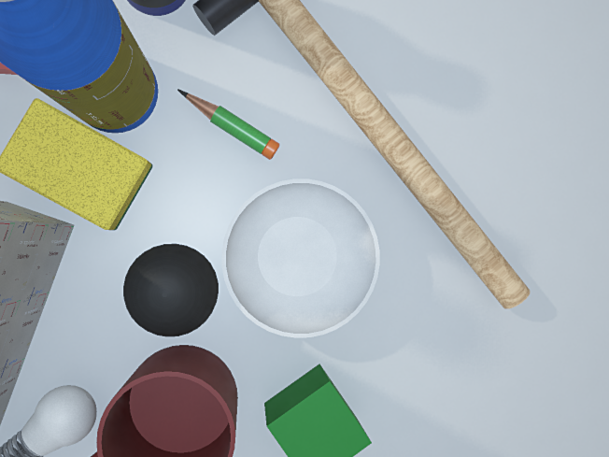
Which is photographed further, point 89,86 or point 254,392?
point 254,392

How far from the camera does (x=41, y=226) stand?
35.0 centimetres

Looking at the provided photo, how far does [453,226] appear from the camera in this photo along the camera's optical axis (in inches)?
16.61

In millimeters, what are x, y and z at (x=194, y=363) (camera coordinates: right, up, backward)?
(-75, -92, -371)

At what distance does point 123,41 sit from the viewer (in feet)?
1.004

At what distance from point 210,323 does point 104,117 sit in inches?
6.78

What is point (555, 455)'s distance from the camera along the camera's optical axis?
1.485 feet

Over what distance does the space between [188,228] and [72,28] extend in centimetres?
19.2

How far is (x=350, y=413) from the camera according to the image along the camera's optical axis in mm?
381

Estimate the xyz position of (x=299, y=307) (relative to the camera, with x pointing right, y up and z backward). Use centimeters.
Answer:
(-0.4, -6.1, -42.3)

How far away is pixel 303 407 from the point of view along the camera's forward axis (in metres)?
0.378

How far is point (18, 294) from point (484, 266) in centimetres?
33.4

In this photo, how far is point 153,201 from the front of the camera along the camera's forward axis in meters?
0.422

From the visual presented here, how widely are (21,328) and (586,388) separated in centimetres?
44.6

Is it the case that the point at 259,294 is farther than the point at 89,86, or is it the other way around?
the point at 259,294

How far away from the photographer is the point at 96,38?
0.273 meters
